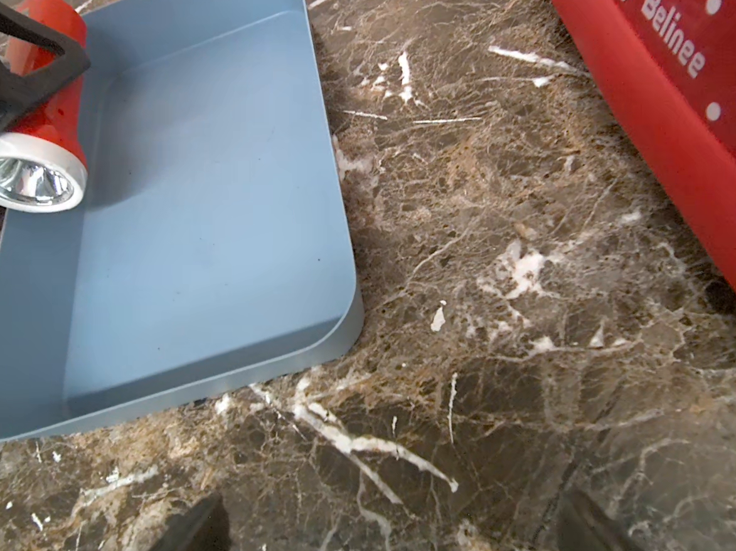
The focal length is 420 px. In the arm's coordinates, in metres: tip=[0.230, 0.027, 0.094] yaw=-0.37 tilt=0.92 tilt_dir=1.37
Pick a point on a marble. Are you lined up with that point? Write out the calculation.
Marble: pixel (563, 356)
Where the gripper would land, going straight down: (440, 505)
Error right in the picture: about 0.056 m
Error up in the picture: about 0.055 m
Picture right, in the arm's axes = (cos(yaw), sin(yaw)) = (cos(-0.37), sin(-0.37)) = (0.932, -0.362)
Picture up, in the arm's axes = (-sin(yaw), cos(yaw)) = (0.362, 0.932)
Move = error right * picture right + error up * picture up = 0.056 * (0.932, -0.362) + 0.055 * (0.362, 0.932) = (0.072, 0.031) m
New position = tip + move = (0.230, 0.027) + (0.072, 0.031) = (0.302, 0.058) m
Length of the move = sqrt(0.072^2 + 0.031^2) = 0.078 m
Lined up (within 0.02 m)? 0.078 >= 0.02, so no
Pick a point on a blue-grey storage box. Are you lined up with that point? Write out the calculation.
Blue-grey storage box: pixel (177, 291)
Where the gripper would land, going straight down: (440, 505)
Error right in the picture: about -0.143 m
Error up in the picture: about 0.099 m
Picture right, in the arm's axes = (cos(yaw), sin(yaw)) = (cos(-0.37), sin(-0.37)) = (0.932, -0.362)
Picture up, in the arm's axes = (-sin(yaw), cos(yaw)) = (0.362, 0.932)
Move = error right * picture right + error up * picture up = -0.143 * (0.932, -0.362) + 0.099 * (0.362, 0.932) = (-0.097, 0.144) m
New position = tip + move = (0.230, 0.027) + (-0.097, 0.144) = (0.133, 0.171) m
Length of the move = sqrt((-0.097)^2 + 0.144^2) = 0.174 m
Lined up (within 0.02 m)? 0.174 >= 0.02, so no
